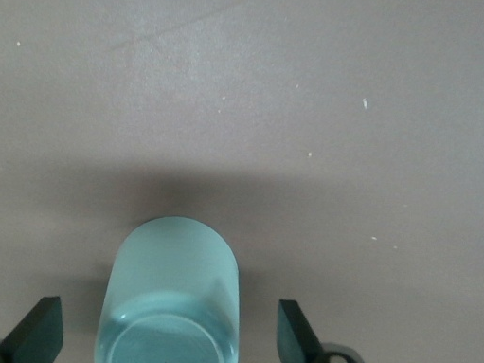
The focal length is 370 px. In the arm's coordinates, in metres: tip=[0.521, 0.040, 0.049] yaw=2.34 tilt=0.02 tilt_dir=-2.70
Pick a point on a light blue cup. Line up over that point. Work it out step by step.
Light blue cup: pixel (169, 329)
Spot straight below the gripper: (173, 308)
Error right in the image ≈ 0.000 m
Error up in the image ≈ 0.006 m (measured parallel to the ground, though from here the point appears below the landing spot)
Image right, in the arm's axes = (cos(yaw), sin(yaw)) = (cos(2.34), sin(2.34)) = (-0.696, 0.718)
Image up, in the arm's axes = (-sin(yaw), cos(yaw)) = (-0.718, -0.696)
Move = error right * image right + error up * image up = 0.000 * (-0.696, 0.718) + 0.006 * (-0.718, -0.696) = (-0.004, -0.004) m
Target = tip + move = (0.521, 0.040) + (-0.004, -0.004) = (0.517, 0.036) m
Length of the move = sqrt((-0.004)^2 + (-0.004)^2) = 0.006 m
Lined up to begin with (within 0.02 m)? 0.006 < 0.02, so yes
